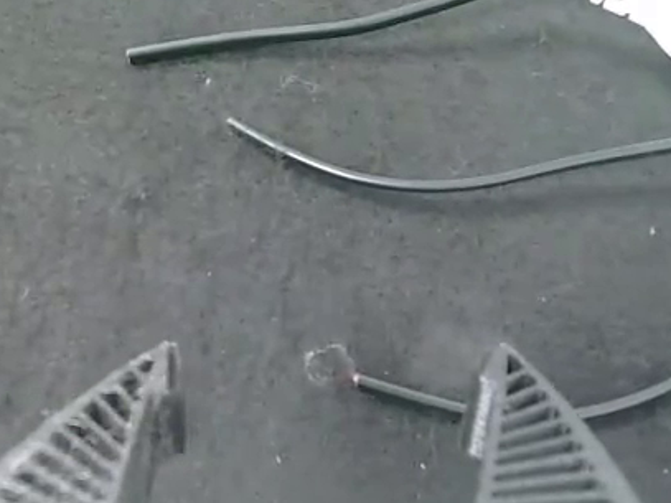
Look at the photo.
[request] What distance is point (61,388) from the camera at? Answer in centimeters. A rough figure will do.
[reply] 18 centimeters
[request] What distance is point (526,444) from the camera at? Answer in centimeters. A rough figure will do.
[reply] 11 centimeters
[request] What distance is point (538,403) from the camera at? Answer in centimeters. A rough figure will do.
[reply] 12 centimeters
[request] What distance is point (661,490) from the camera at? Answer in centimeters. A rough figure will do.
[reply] 17 centimeters
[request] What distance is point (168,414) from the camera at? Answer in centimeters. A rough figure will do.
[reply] 12 centimeters
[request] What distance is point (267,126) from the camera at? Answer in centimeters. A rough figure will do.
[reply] 21 centimeters
